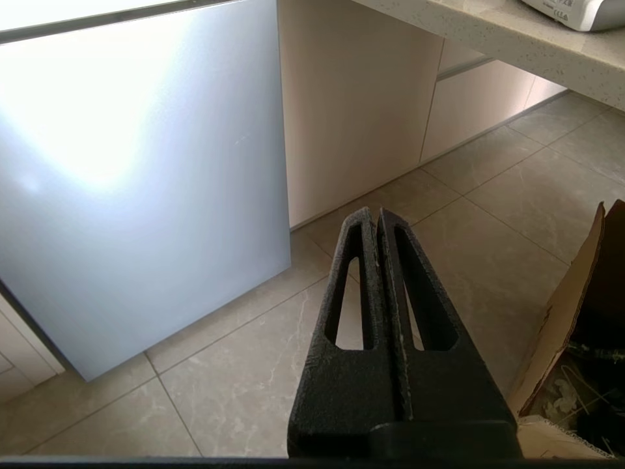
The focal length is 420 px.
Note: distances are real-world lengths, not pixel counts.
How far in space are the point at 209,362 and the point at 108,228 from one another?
17.83 inches

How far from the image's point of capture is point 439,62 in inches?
50.96

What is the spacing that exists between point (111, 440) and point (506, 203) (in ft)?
4.661

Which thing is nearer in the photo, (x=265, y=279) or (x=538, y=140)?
(x=265, y=279)

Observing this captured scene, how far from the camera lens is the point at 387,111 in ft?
4.184

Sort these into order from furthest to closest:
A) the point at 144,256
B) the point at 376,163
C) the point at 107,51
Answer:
the point at 376,163 > the point at 144,256 > the point at 107,51

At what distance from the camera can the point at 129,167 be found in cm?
80.3

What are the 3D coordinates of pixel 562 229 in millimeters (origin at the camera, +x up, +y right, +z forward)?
(18, 874, 1414)

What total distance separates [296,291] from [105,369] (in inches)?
20.84

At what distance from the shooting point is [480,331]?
1.142 meters

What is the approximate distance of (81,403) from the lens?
1048 millimetres

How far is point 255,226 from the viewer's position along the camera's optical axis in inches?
43.19

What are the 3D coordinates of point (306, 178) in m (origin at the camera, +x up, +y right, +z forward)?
(0.165, -0.017, 1.227)

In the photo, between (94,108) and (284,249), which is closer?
(94,108)

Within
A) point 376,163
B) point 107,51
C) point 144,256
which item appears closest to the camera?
point 107,51

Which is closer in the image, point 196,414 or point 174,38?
point 174,38

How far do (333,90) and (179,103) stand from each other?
1.474 feet

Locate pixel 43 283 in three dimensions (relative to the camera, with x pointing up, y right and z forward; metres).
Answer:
(-0.093, -0.514, 0.835)

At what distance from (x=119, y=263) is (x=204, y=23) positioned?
0.508 metres

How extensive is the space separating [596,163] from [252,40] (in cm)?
156.1

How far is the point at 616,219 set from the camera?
95.4 centimetres

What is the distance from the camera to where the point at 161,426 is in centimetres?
100.4

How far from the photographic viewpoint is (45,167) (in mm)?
718
